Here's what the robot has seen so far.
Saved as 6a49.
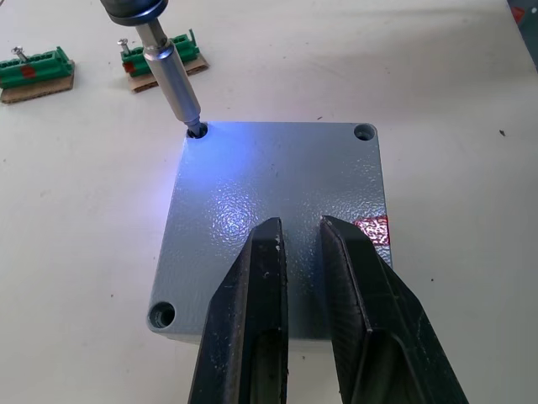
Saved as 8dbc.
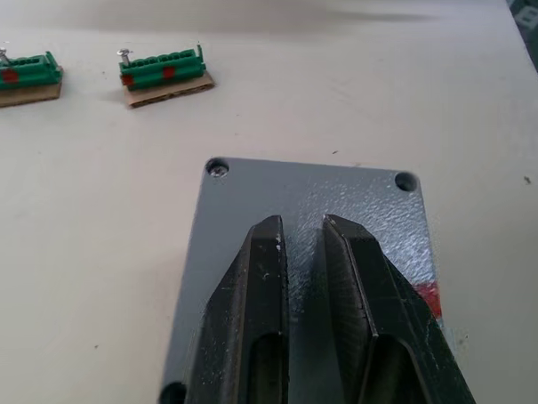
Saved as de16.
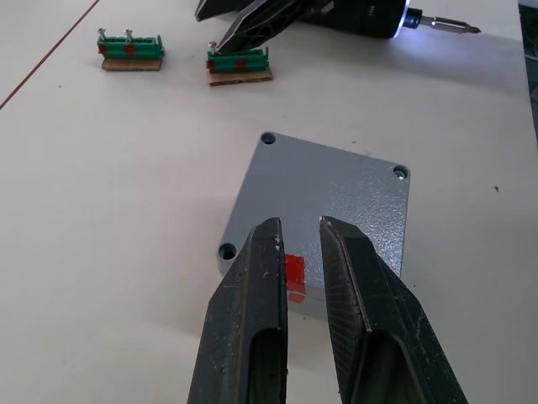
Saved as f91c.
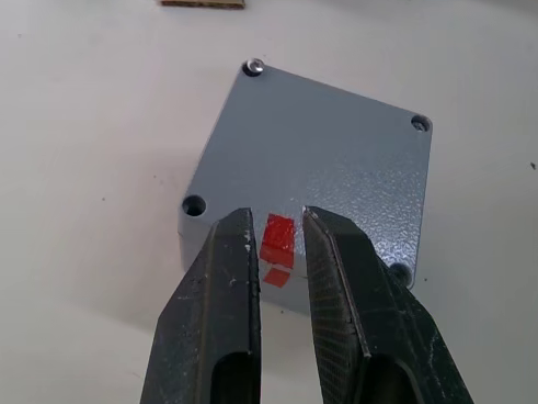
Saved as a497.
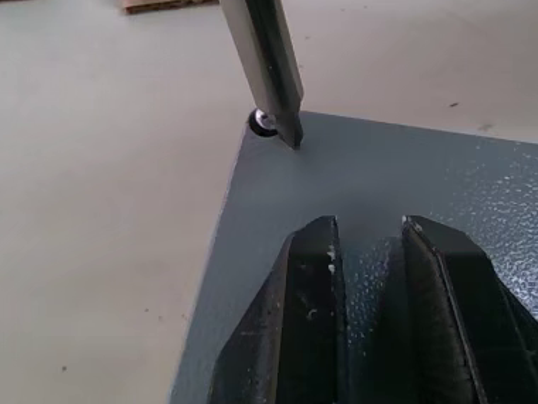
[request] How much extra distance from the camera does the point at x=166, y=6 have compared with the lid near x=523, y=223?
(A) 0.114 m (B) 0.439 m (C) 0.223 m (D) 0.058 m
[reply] A
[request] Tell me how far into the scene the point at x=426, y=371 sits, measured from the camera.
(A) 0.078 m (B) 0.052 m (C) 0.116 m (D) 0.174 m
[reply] A
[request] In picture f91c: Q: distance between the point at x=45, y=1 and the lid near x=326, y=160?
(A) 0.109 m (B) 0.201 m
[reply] B
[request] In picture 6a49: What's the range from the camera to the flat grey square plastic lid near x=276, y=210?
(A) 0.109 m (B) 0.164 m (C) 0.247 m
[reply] A
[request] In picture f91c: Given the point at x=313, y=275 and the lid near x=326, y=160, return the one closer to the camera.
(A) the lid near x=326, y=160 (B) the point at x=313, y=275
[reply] B
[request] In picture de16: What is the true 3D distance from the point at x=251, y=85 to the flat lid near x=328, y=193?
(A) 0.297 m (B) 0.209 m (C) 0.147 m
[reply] C
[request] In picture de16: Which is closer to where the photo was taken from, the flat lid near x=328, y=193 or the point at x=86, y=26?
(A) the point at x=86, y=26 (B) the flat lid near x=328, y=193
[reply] B
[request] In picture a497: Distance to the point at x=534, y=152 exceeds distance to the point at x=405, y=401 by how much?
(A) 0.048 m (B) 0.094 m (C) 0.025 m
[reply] C
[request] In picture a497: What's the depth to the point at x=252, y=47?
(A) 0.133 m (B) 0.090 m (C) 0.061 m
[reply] B
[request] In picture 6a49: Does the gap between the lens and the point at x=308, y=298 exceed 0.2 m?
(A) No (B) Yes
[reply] A
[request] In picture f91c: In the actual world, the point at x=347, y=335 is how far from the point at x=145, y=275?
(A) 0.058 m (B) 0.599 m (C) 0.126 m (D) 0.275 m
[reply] C
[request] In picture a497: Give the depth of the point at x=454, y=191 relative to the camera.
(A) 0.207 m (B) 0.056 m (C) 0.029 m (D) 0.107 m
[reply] D
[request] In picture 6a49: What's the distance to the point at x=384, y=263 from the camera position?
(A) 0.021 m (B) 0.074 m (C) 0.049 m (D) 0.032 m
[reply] B
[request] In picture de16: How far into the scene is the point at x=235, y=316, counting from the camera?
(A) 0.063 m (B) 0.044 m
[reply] A
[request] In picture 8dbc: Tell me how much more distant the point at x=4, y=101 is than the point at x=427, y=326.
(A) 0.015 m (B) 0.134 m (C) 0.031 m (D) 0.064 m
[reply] B
